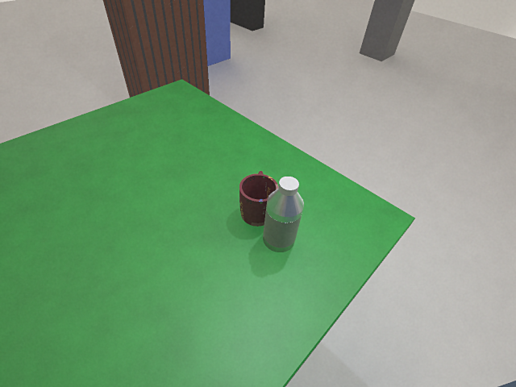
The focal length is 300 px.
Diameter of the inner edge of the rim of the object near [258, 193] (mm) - 63 mm
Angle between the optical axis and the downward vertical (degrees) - 44°
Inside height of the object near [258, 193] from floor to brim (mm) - 73 mm
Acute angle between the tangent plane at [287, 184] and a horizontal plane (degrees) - 1°
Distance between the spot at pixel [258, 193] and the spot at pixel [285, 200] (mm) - 148 mm
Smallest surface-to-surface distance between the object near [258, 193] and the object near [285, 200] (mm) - 6 mm
